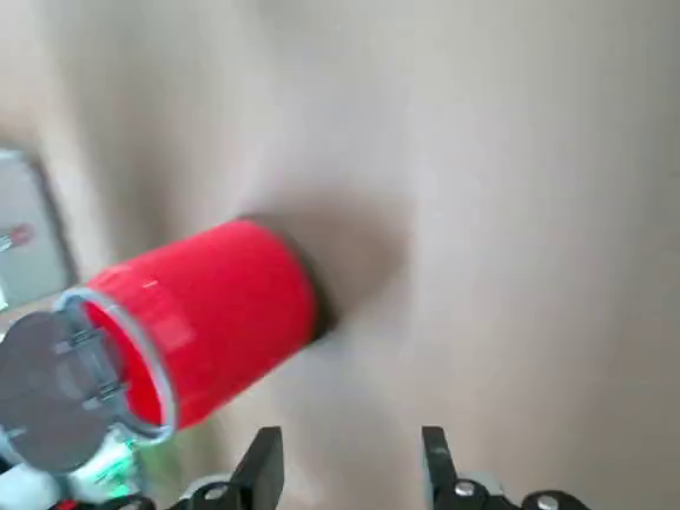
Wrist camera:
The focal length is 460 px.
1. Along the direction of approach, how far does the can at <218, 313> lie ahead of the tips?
27.5 cm forward.
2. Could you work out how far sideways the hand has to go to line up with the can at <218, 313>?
My estimate is 14.3 cm to the left.
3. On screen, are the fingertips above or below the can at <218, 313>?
In the image, the fingertips are below the can at <218, 313>.
